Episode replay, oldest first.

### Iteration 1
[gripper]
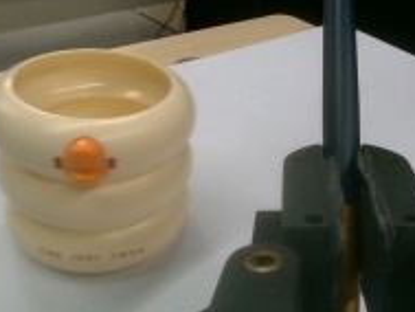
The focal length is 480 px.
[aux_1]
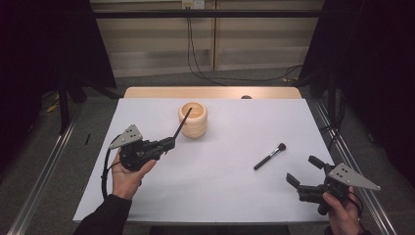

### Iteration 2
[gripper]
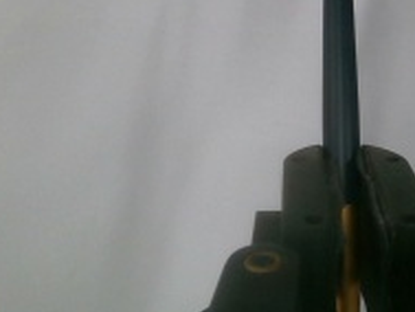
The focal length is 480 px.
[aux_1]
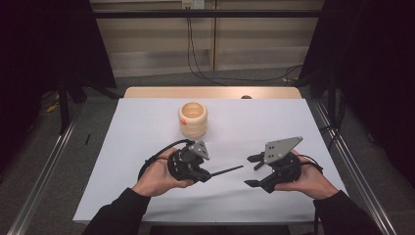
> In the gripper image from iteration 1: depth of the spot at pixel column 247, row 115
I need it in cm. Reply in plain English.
The depth of the spot at pixel column 247, row 115 is 44.0 cm.
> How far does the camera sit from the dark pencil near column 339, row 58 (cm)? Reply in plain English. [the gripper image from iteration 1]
The distance from the camera to the dark pencil near column 339, row 58 is 8.7 cm.
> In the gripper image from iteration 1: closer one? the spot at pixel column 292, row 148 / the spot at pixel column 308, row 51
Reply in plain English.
In the comparison between the spot at pixel column 292, row 148 and the spot at pixel column 308, row 51, the closer to the camera is the spot at pixel column 292, row 148.
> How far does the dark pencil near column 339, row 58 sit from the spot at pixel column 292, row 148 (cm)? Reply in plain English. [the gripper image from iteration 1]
The distance from the spot at pixel column 292, row 148 to the dark pencil near column 339, row 58 is 31.8 cm.
